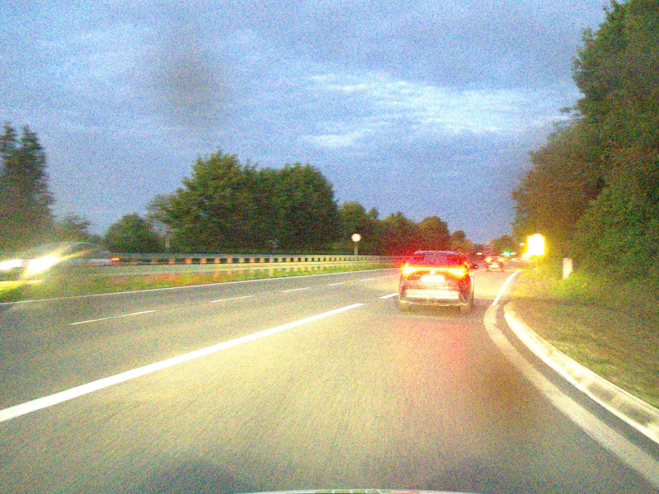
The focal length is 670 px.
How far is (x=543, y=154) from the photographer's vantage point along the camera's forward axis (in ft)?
142

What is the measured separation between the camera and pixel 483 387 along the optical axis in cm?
756

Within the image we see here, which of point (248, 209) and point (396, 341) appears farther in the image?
point (248, 209)

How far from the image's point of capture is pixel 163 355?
905 centimetres

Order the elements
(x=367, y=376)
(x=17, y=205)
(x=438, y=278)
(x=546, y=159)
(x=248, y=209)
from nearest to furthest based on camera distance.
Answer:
(x=367, y=376) < (x=438, y=278) < (x=546, y=159) < (x=17, y=205) < (x=248, y=209)

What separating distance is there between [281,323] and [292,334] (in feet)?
5.37

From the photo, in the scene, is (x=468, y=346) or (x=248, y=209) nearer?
(x=468, y=346)

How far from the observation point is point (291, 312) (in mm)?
15663

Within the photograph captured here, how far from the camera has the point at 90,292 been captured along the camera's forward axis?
1935 cm

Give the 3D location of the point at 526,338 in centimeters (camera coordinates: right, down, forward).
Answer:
(354, 156, 1191)

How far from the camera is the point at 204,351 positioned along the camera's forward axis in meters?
9.53

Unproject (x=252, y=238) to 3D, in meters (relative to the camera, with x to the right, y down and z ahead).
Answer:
(-9.09, -0.99, 78.16)

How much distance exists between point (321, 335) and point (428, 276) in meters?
5.25

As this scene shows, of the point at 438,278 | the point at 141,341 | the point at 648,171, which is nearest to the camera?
the point at 141,341

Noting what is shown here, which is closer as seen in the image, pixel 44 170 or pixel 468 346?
pixel 468 346

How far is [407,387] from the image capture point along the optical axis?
7.45m

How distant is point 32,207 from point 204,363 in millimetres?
47021

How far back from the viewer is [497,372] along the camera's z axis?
28.2 feet

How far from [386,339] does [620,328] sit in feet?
16.9

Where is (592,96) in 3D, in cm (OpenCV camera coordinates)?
(1400, -762, 3531)

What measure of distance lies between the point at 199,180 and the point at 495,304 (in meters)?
55.8

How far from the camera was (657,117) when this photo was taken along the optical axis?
17001 millimetres

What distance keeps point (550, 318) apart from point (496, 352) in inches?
193
